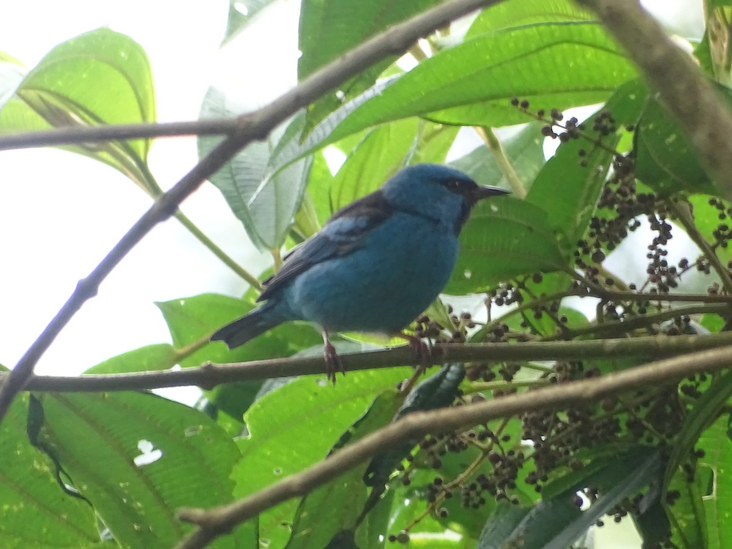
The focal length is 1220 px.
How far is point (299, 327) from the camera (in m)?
0.496
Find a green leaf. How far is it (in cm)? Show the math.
Location: (501, 77)
Endpoints: (332, 132), (620, 53)
Apparent span = sqrt((620 - 332)^2 + (132 - 53)^2) = 299 px
Real span: about 9.2 cm
Distance from the camera = focal length * real span / apparent span = 1220 * 9.2 / 299 = 37.5 cm
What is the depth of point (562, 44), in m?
0.378
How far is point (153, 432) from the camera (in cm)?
39.0
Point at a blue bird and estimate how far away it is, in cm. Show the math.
Location: (371, 260)
Endpoints: (228, 346), (498, 188)
Apparent span = sqrt((498 - 228)^2 + (346 - 188)^2) = 313 px
Real span: about 11.9 cm
Distance from the camera = focal length * real span / apparent span = 1220 * 11.9 / 313 = 46.4 cm
